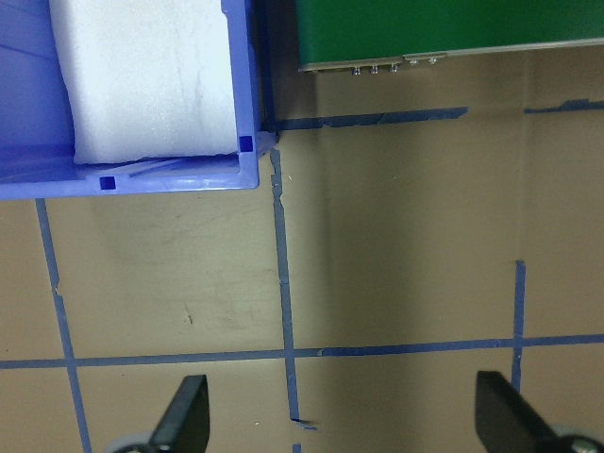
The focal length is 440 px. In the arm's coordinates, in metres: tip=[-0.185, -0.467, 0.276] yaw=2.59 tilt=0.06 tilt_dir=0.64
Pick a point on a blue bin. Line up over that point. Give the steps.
Blue bin: pixel (39, 169)
Going straight down, the gripper lands at: (324, 237)
Error right in the image ≈ -0.233 m
Error up in the image ≈ 0.076 m
Image right, in the arm's axes = (cos(yaw), sin(yaw)) = (cos(2.59), sin(2.59)) = (-0.852, 0.524)
Image up, in the arm's axes = (-sin(yaw), cos(yaw)) = (-0.524, -0.852)
Move = error right × image right + error up × image up = -0.233 × (-0.852, 0.524) + 0.076 × (-0.524, -0.852) = (0.159, -0.187) m
Target = tip + move = (-0.185, -0.467) + (0.159, -0.187) = (-0.026, -0.654) m
Length of the move = √(0.159² + (-0.187)²) = 0.245 m
Lined up before moving (within 0.02 m)? 0.245 ≥ 0.02, so no
